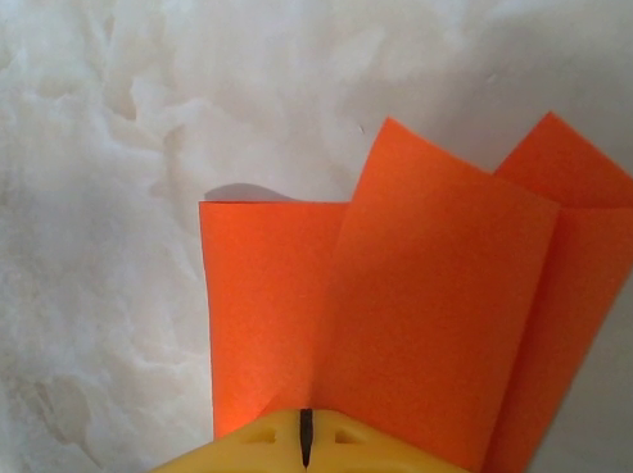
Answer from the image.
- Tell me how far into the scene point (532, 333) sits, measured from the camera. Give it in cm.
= 6.7
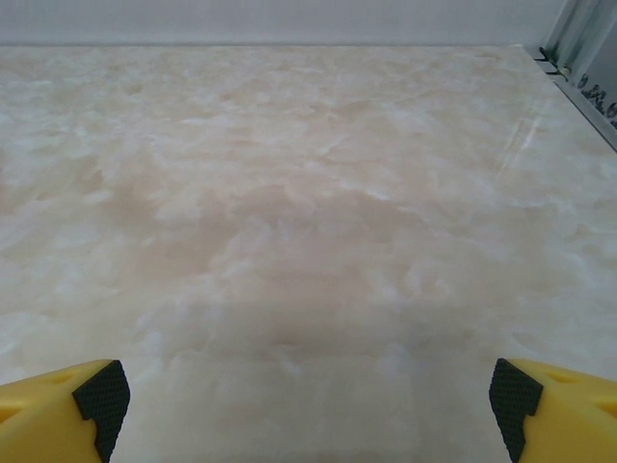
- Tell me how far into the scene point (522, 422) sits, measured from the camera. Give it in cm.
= 8.2
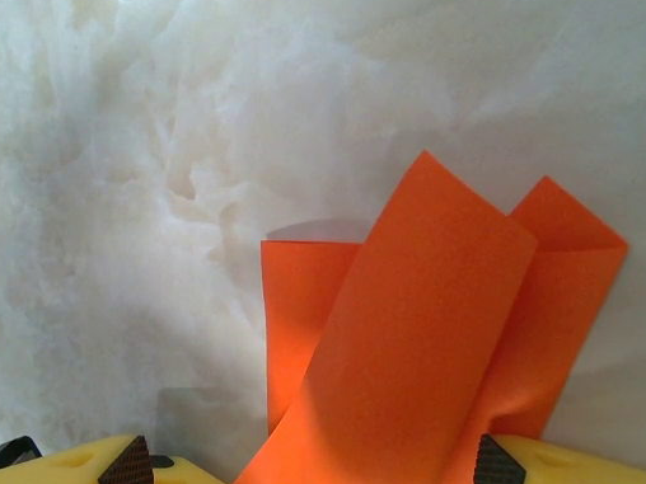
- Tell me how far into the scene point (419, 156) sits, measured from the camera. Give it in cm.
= 9.7
